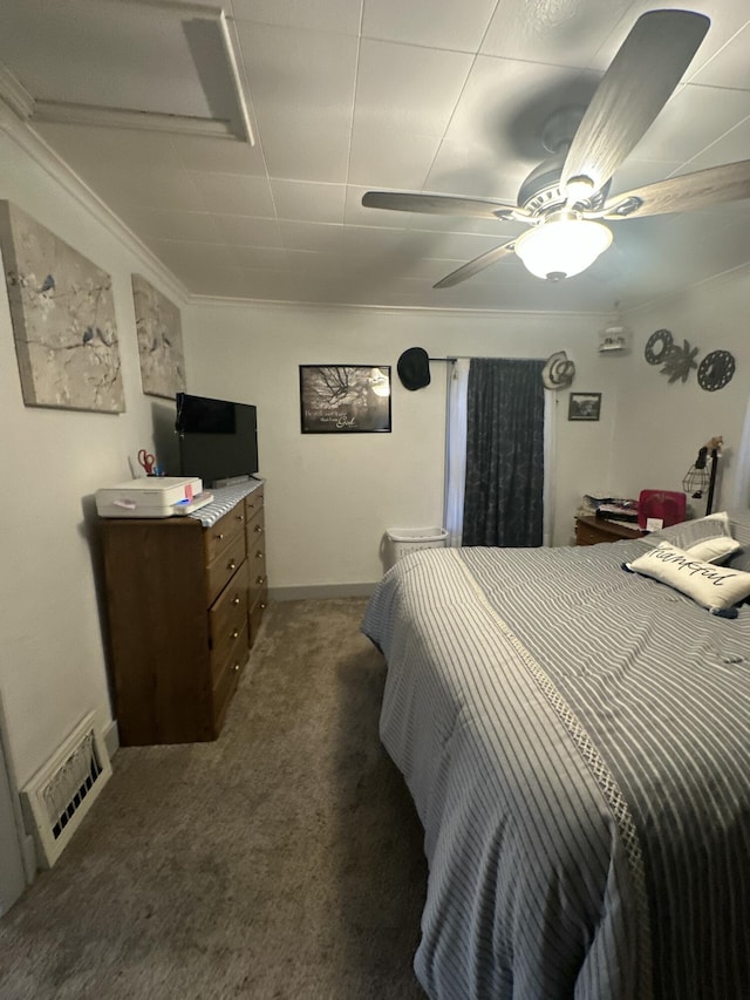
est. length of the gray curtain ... 1.44 m
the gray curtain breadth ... 0.58 m
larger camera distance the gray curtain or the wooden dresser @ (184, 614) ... the gray curtain
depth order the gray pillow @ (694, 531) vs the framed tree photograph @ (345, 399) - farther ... the framed tree photograph
